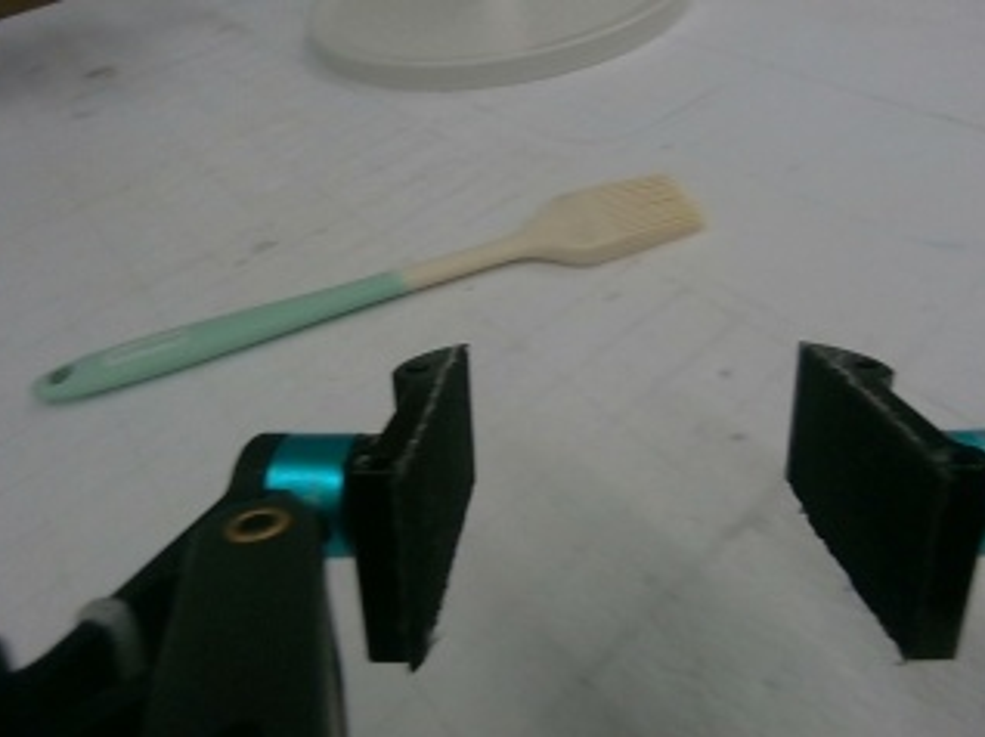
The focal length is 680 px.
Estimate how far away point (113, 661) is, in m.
0.061
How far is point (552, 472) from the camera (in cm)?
15.5
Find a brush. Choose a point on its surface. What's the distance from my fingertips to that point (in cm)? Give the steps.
Where the fingertips would meet: at (616, 410), depth ≈ 11.2 cm
Brush: at (373, 292), depth ≈ 20.4 cm
Ahead = object depth − fingertip depth = 20.4 − 11.2 = 9.2 cm
Right of the fingertips ≈ -6.6 cm
Down from the fingertips ≈ -3.0 cm
Straight-line distance = √(ahead² + right² + down²) = √(9.2² + (-6.6)² + (-3.0)²) = 11.7 cm
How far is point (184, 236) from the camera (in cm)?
24.6
